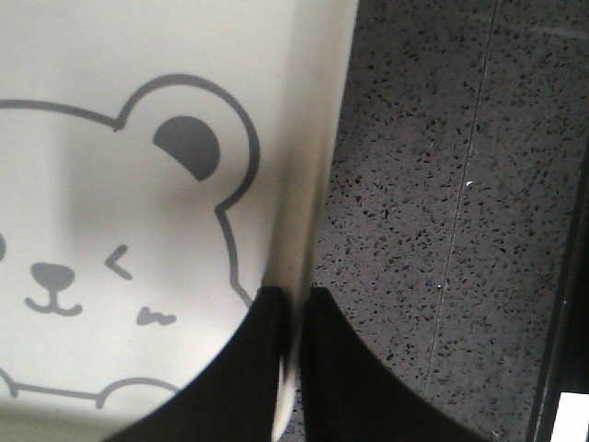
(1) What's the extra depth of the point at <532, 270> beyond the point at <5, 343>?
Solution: 81 millimeters.
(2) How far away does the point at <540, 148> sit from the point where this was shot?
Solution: 197 millimeters.
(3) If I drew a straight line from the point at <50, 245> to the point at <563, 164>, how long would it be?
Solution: 201 millimeters.
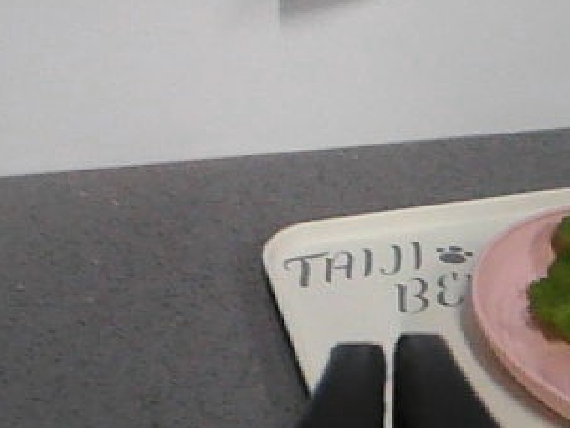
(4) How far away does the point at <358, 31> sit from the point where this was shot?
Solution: 623 millimeters.
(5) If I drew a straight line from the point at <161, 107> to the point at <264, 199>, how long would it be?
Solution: 97 millimeters.
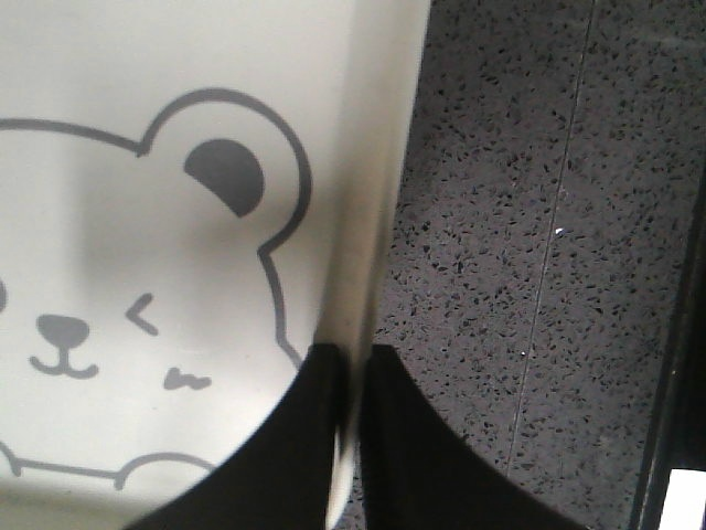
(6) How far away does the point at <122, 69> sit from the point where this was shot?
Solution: 118 millimeters.
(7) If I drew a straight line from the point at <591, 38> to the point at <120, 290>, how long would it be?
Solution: 163 millimeters.
